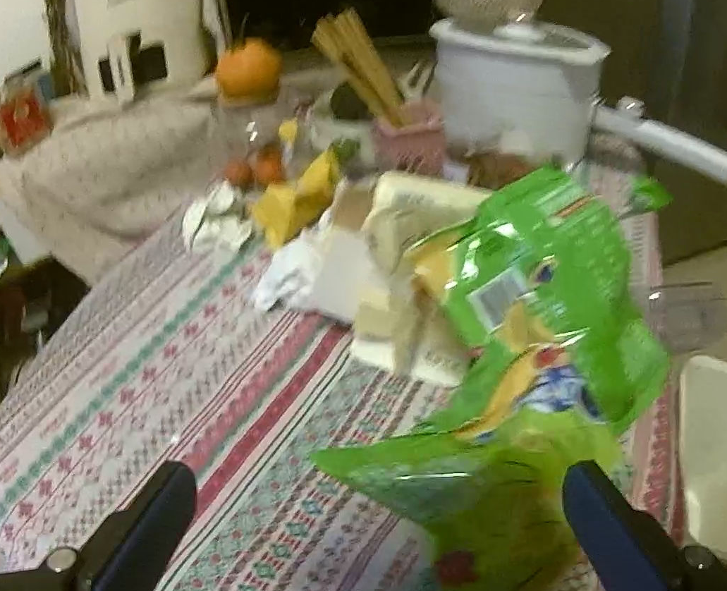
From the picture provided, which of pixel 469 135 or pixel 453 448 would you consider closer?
pixel 453 448

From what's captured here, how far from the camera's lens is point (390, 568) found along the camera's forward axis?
8.46 inches

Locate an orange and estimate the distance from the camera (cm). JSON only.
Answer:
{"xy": [249, 67], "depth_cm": 43.7}

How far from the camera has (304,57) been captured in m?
0.649

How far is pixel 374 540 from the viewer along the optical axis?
9.07 inches

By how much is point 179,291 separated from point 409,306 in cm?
26.0

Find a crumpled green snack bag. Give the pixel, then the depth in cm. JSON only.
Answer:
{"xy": [532, 346], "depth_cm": 19.5}

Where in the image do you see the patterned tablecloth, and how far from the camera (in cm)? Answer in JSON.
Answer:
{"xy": [199, 395], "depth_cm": 32.3}

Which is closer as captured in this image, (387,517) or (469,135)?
(387,517)

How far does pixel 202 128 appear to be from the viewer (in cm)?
65.3

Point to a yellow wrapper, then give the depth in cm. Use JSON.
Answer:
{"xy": [291, 204], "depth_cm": 43.3}

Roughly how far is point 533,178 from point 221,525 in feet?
0.957

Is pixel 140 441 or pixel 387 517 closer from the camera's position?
pixel 387 517

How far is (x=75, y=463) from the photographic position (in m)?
0.276

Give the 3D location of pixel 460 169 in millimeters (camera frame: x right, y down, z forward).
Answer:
(92, -123, 399)

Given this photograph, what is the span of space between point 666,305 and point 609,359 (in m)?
0.166

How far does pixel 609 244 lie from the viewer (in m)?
0.224

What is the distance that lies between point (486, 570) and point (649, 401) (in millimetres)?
192

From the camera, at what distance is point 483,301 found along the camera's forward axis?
225 mm

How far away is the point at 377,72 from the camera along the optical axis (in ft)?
1.426

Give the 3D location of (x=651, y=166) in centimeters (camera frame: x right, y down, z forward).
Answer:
(48.0, -23.3, 59.2)
